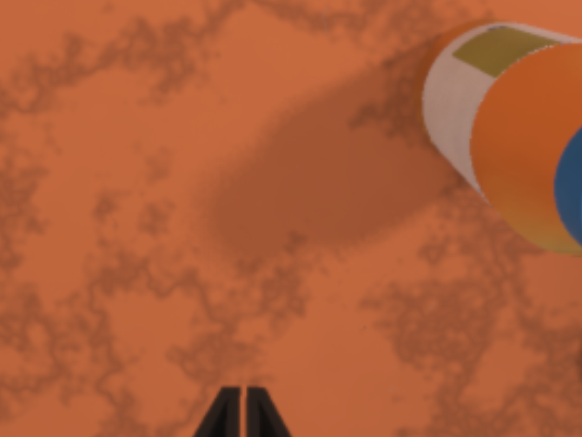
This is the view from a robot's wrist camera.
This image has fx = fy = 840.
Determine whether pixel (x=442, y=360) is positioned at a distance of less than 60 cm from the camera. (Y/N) Y.
